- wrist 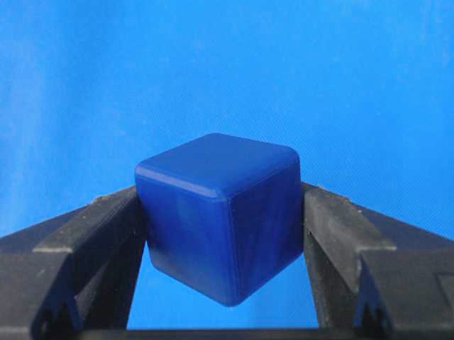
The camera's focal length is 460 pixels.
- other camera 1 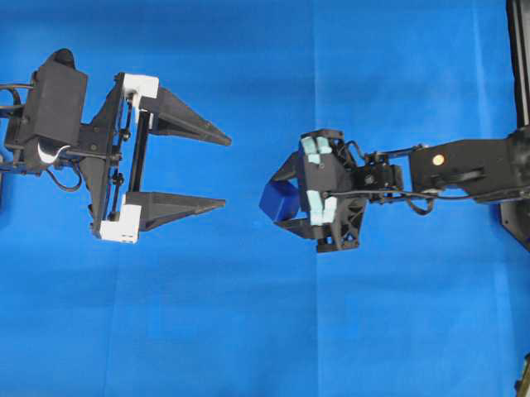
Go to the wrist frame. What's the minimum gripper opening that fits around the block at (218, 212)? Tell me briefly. Somewhere near 45 millimeters.
